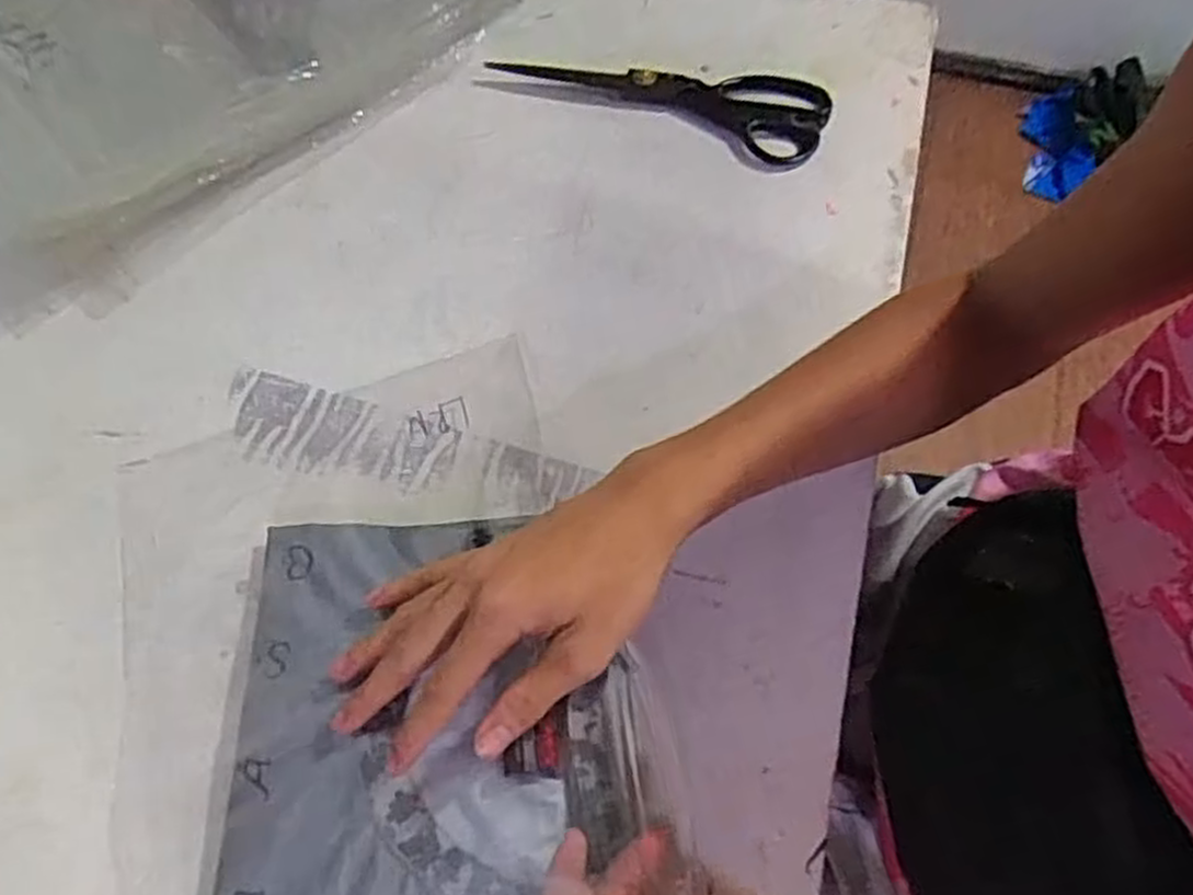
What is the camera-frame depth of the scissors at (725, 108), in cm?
63.3
